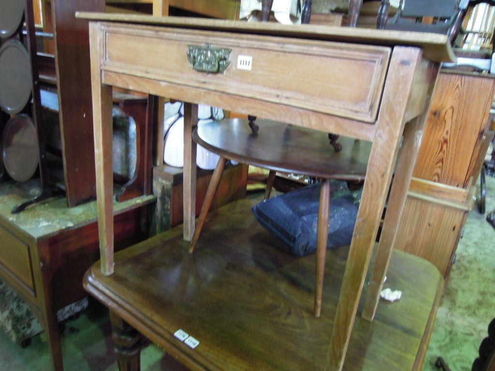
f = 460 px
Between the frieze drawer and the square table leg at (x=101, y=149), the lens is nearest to the frieze drawer.
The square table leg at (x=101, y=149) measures 46 mm across.
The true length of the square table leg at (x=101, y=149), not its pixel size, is 720 mm.
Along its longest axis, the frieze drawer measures 613 mm.
